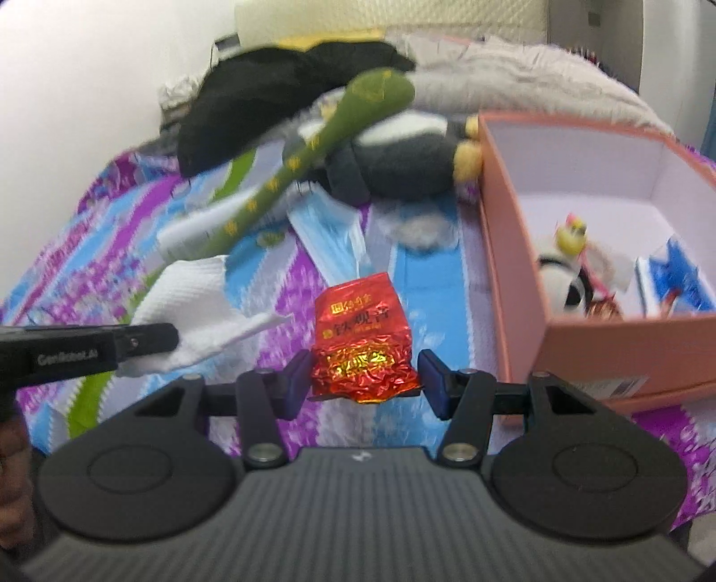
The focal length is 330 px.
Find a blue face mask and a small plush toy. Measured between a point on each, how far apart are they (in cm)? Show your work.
Blue face mask: at (331, 233), depth ≈ 40.3 cm
Small plush toy: at (571, 239), depth ≈ 23.9 cm
Difference in the image plane ≈ 21.4 cm
Depth difference = 40.3 - 23.9 = 16.4 cm
Distance = sqrt(difference in the image plane^2 + depth difference^2) = sqrt(21.4^2 + 16.4^2) = 27.0 cm
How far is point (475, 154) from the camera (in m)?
0.34
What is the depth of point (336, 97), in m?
0.60
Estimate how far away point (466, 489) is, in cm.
4.6
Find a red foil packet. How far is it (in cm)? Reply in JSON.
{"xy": [358, 331], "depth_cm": 15.5}
